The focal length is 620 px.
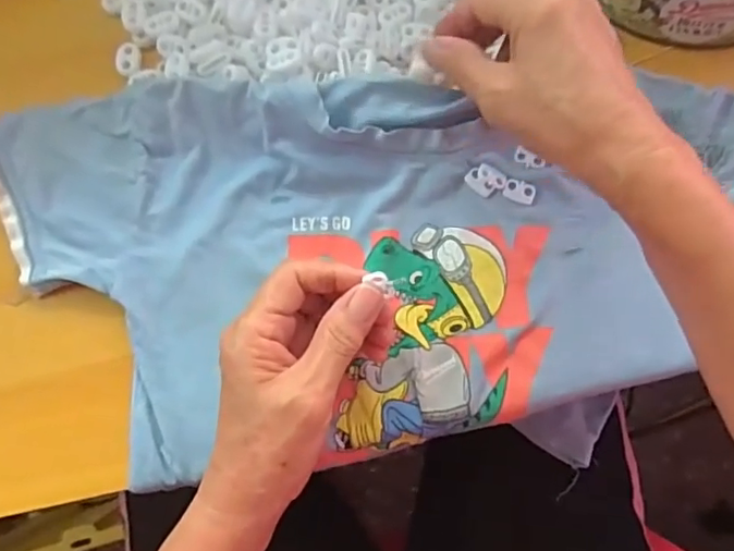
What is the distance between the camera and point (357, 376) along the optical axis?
0.35 m

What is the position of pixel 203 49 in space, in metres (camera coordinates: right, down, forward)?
(-0.102, -0.141, 0.389)

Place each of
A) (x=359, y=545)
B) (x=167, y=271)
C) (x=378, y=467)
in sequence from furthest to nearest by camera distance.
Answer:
(x=378, y=467) → (x=359, y=545) → (x=167, y=271)

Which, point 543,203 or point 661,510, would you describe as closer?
point 543,203

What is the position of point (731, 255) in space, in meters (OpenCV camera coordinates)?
(0.155, -0.009, 0.266)

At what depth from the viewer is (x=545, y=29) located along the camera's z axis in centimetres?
29.1

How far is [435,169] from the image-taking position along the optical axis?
37.4 centimetres

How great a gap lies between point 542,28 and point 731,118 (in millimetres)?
175

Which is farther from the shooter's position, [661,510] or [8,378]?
[661,510]

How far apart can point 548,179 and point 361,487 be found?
58.3 cm

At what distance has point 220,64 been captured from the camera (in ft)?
1.26

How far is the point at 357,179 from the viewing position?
1.232 feet

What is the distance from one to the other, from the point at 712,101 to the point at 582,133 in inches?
6.08

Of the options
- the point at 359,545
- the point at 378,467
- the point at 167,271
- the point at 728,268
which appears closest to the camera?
the point at 728,268

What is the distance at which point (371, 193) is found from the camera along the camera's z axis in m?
0.38

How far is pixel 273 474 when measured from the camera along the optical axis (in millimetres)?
288

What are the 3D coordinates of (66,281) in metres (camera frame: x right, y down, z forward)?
(-0.173, 0.003, 0.360)

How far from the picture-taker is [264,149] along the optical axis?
1.242ft

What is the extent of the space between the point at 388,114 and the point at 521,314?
139 mm

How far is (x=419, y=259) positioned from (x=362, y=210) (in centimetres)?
4.6

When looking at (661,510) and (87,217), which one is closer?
(87,217)

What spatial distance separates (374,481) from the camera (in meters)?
0.84

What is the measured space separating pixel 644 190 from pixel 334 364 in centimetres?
16.1
